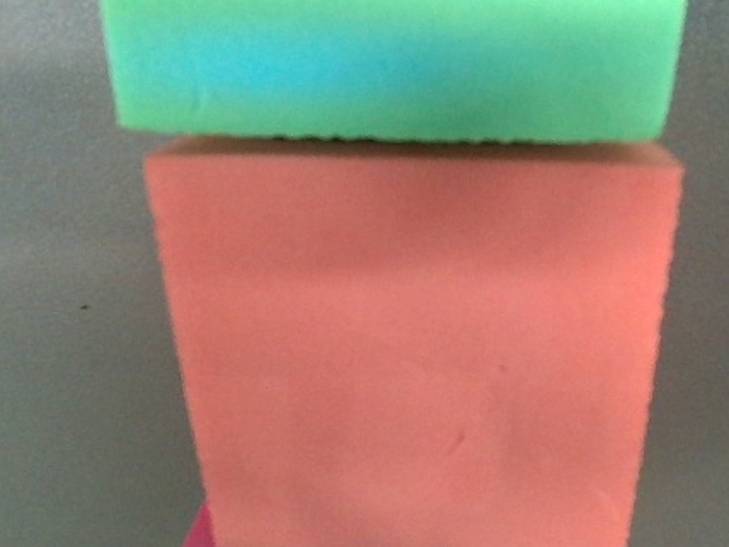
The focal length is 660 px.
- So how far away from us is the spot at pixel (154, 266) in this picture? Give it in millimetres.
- 149mm
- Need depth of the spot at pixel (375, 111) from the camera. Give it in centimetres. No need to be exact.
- 7cm
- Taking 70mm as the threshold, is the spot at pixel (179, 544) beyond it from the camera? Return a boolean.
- True
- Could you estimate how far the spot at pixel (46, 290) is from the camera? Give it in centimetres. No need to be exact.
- 15cm
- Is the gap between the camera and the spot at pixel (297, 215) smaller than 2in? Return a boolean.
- False
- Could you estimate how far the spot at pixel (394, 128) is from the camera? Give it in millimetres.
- 70mm
